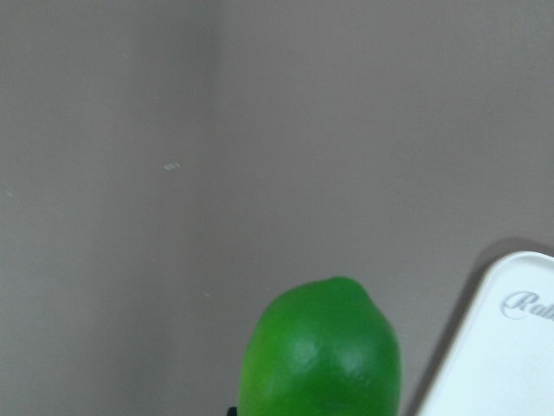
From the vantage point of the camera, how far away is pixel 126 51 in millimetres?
323

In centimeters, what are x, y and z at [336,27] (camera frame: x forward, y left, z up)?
(31.2, -4.6, 14.2)

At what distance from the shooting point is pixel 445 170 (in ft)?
1.08

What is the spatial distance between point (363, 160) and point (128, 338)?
0.26 meters

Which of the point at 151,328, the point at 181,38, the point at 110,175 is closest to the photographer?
the point at 181,38

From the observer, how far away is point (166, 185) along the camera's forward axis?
1.121 ft

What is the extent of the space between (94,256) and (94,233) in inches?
0.81

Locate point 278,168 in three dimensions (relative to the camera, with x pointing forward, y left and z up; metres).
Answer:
(0.335, -0.001, 0.035)

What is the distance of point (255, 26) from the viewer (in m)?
0.32

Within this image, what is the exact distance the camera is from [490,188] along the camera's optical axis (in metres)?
0.33

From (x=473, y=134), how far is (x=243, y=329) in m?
0.26

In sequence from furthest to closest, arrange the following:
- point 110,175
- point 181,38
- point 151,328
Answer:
point 151,328
point 110,175
point 181,38

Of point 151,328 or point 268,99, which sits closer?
point 268,99

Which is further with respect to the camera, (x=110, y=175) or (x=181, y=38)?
(x=110, y=175)

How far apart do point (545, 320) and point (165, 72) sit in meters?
0.38

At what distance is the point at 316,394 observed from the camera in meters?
0.12

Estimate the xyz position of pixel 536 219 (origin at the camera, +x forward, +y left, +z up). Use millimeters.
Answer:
(333, -215, -8)

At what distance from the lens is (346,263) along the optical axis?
13.66 inches

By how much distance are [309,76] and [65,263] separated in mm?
266

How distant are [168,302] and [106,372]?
3.72 inches

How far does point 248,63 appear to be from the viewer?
32.0cm

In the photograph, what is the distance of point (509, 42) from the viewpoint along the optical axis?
0.31m

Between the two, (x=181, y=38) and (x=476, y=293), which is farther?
(x=476, y=293)
